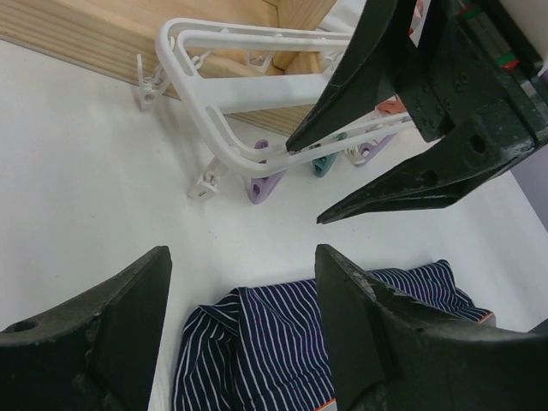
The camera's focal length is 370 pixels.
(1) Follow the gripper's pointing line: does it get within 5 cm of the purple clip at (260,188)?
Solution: no
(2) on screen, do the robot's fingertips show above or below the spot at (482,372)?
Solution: above
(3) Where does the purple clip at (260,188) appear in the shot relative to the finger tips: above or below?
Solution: above
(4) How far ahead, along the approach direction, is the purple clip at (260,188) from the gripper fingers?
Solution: about 137 mm
